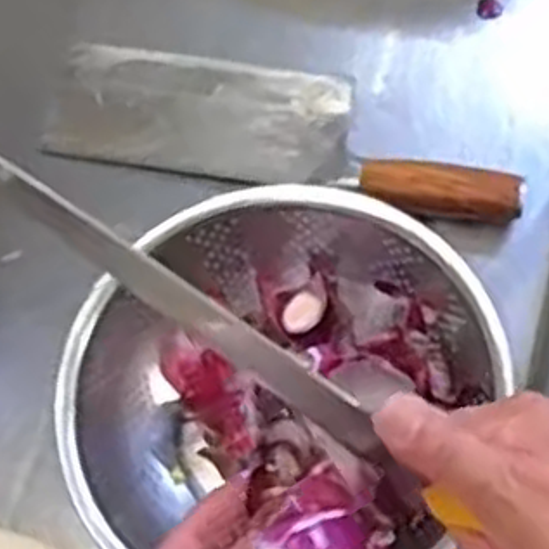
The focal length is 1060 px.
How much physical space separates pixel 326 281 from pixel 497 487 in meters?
0.266

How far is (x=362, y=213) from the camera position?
0.597 meters

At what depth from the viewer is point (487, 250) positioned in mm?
651

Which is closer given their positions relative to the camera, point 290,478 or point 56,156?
point 290,478

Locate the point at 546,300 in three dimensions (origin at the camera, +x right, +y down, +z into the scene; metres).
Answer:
(0.164, 0.015, 0.630)

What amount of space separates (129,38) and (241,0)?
0.079 meters

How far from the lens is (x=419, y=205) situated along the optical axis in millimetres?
647

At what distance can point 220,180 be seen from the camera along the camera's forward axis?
0.685m

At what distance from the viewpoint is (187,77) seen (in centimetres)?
71.9

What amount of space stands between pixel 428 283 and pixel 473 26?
0.219 meters

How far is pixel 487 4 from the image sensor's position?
72.7cm

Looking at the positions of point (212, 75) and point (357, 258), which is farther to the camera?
point (212, 75)

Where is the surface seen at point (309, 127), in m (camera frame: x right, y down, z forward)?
(0.023, -0.092, 0.678)

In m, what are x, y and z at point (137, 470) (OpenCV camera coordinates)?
(-0.076, 0.110, 0.601)

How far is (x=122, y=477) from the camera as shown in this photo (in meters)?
0.581

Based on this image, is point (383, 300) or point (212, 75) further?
point (212, 75)

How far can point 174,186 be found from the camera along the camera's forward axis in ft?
2.240

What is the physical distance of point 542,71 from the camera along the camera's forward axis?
2.340ft

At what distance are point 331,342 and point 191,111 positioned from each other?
19.5cm

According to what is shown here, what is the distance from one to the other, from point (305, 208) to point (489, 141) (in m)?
0.158

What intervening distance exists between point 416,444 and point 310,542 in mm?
54
